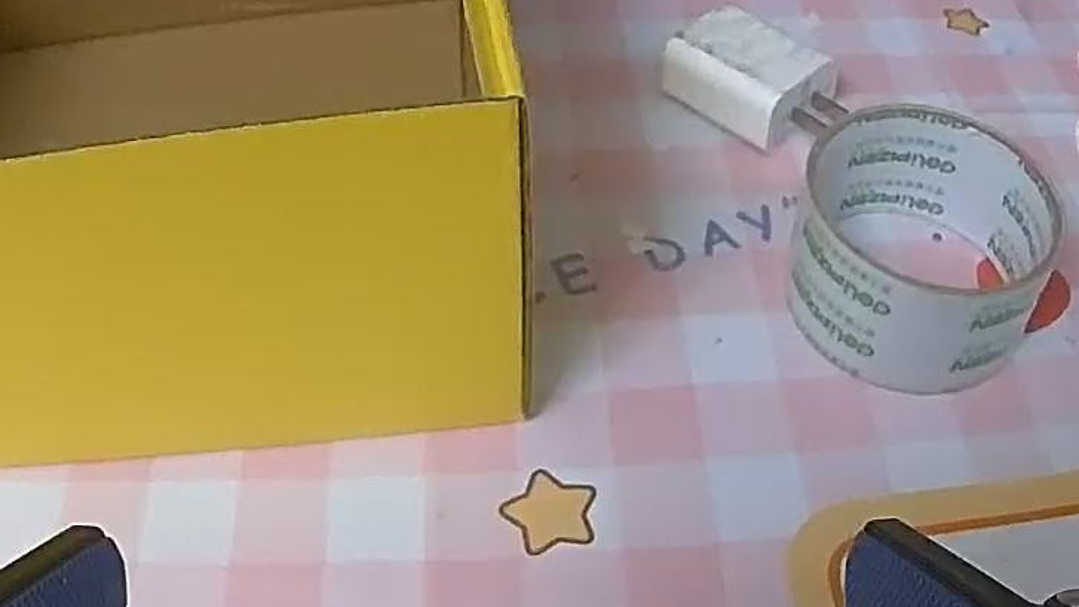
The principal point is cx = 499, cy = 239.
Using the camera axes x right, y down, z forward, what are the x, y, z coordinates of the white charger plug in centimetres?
8.8, -6.7, 37.6
